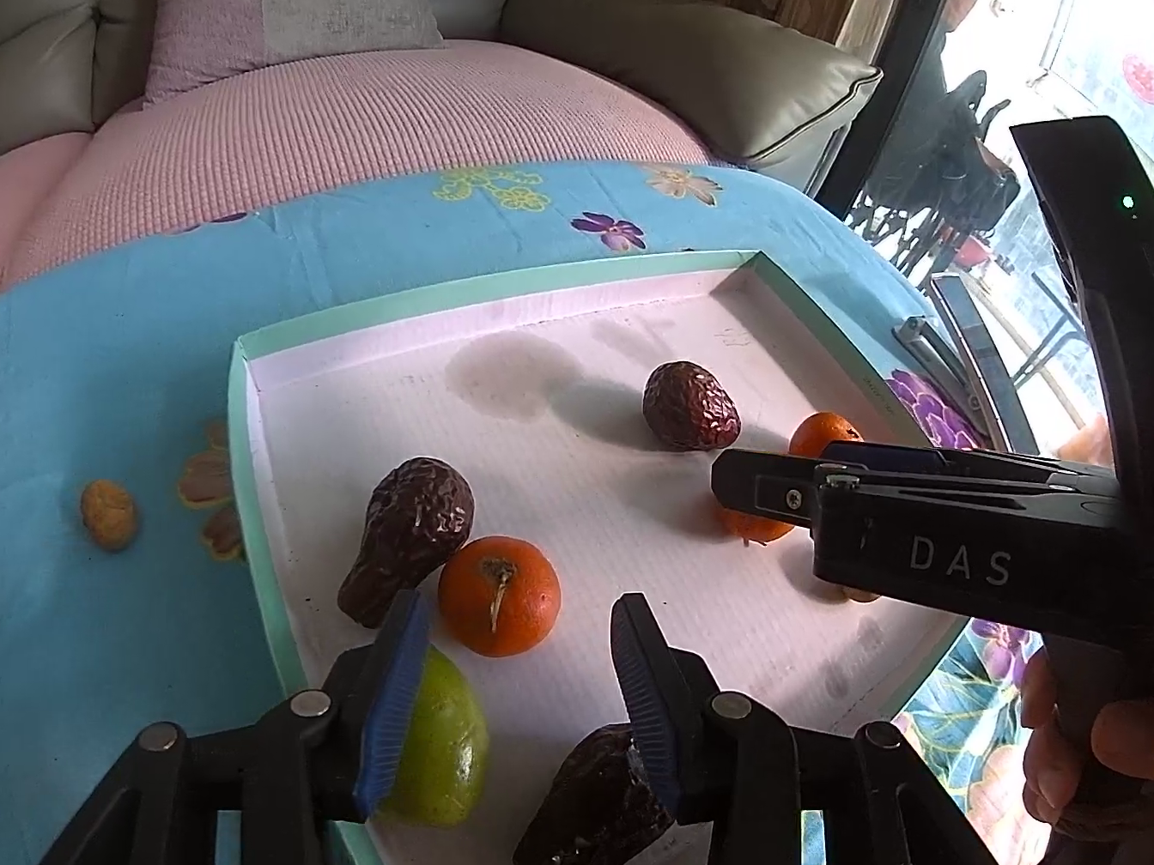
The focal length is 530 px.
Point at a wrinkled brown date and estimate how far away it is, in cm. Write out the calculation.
Location: (417, 525)
Edge pixels: (338, 592), (461, 475)
Size in pixels = sqrt((461 - 338)**2 + (592 - 475)**2) = 170 px
Actual size ~ 5.2 cm
Distance from the camera = focal length * actual size / size in pixels = 530 * 5.2 / 170 = 16.2 cm
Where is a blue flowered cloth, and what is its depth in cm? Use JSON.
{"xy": [98, 382], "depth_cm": 19.6}
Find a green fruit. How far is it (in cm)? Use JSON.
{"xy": [441, 773], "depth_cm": 11.4}
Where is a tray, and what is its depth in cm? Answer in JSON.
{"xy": [513, 378], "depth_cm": 22.6}
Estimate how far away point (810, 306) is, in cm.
26.0
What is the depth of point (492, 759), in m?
0.141
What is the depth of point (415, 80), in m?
0.442
